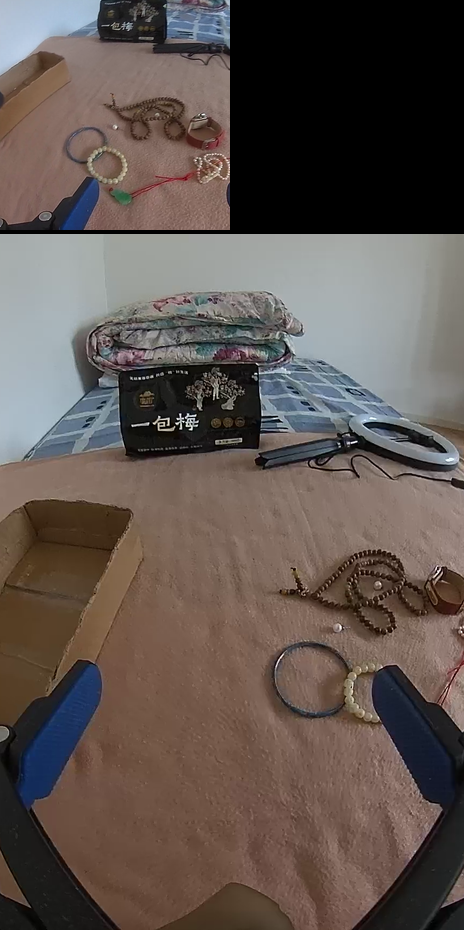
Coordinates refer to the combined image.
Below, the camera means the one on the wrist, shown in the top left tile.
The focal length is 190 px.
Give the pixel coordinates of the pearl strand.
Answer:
(212,169)

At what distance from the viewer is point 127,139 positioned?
29.4 centimetres

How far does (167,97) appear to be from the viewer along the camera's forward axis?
0.35 meters

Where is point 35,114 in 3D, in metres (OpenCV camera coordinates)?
(-0.183, -0.004, 0.395)

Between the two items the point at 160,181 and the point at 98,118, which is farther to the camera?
the point at 98,118

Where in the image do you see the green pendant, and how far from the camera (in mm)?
[121,197], 223 mm

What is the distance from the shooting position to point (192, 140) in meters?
0.26

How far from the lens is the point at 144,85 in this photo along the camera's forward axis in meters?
0.40

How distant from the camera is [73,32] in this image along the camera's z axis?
881mm

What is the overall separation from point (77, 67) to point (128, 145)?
0.33 metres

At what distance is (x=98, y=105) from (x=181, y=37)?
46.8 centimetres

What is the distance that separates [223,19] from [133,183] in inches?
40.91

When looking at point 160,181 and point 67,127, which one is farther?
point 67,127

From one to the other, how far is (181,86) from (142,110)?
11.2 centimetres

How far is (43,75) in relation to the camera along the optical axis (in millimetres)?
388

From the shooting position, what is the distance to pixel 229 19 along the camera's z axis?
2.834 ft

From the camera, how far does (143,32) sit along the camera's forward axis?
553 millimetres

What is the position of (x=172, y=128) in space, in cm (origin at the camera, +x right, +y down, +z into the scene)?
(9.3, 2.1, 29.2)

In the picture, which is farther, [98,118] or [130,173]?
[98,118]
